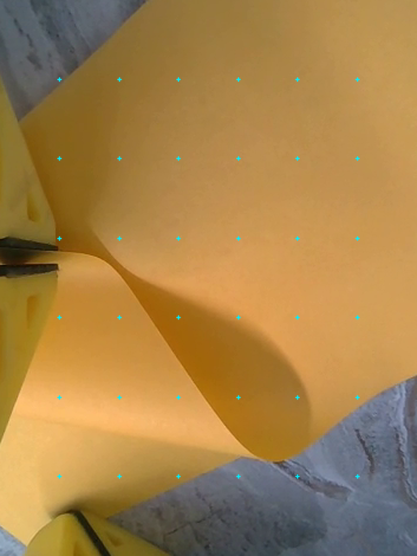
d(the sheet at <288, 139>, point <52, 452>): 10.3 cm
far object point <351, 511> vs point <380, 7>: Point <351, 511>
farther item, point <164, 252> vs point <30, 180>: Point <164, 252>
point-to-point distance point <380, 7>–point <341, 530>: 13.1 cm
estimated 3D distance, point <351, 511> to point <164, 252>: 9.1 cm
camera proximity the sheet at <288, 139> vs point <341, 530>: The sheet at <288, 139>
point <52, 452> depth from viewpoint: 12.9 cm
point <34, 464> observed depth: 13.2 cm
